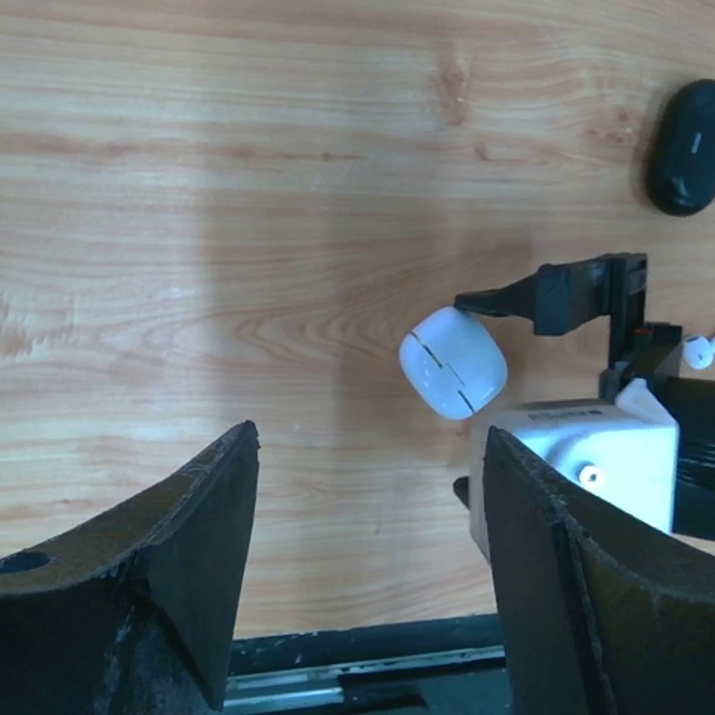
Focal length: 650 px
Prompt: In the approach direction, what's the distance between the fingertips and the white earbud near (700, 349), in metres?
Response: Approximately 0.153 metres.

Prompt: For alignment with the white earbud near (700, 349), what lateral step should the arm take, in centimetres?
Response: 18.3 centimetres to the right.

